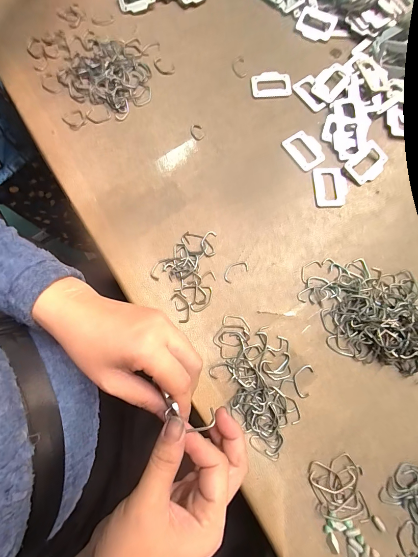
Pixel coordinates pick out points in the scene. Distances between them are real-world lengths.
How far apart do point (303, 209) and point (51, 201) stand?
1.734ft

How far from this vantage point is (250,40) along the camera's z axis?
0.41 m

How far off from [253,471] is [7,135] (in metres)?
0.57

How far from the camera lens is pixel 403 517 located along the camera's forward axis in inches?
10.89

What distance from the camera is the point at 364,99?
0.38m

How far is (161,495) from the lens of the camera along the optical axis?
0.566 ft

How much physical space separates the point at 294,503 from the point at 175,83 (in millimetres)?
515

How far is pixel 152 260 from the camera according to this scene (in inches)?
13.12

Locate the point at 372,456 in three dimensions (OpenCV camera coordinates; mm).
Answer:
(165, 180, 289)

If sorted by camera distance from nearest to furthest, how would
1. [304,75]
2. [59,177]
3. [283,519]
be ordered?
[283,519] → [59,177] → [304,75]

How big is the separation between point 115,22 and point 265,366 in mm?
514

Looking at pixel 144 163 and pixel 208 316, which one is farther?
pixel 144 163

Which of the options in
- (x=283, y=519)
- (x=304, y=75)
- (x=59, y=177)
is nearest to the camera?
(x=283, y=519)

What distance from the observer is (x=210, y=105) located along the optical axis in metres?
0.38

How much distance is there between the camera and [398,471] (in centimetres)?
28.5

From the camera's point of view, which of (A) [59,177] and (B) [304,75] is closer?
(A) [59,177]

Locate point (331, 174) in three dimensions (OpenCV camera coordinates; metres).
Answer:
(0.153, -0.131, 0.360)

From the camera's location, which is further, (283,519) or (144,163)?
(144,163)

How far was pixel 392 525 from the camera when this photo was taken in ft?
0.90

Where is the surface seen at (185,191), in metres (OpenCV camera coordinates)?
(-0.029, -0.108, 0.357)

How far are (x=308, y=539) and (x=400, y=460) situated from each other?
0.12m

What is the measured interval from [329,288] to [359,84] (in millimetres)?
282

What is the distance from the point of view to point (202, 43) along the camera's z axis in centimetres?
40.5
